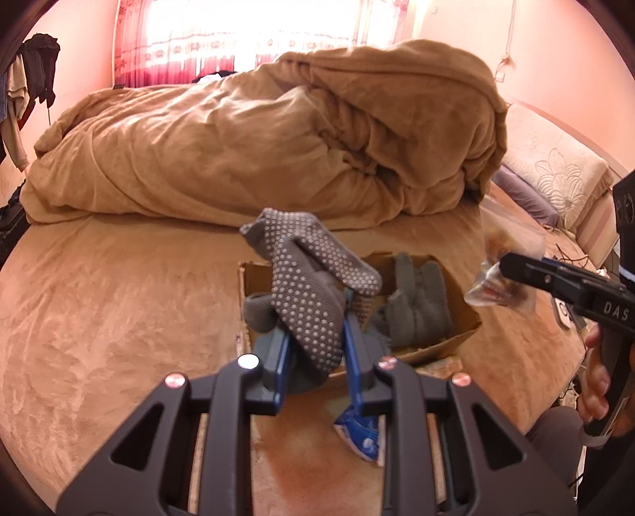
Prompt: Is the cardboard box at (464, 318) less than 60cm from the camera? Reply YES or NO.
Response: YES

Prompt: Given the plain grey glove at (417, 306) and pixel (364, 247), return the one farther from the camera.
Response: Pixel (364, 247) is the farther one.

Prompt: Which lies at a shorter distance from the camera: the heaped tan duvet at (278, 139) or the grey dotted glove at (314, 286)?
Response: It looks like the grey dotted glove is nearer.

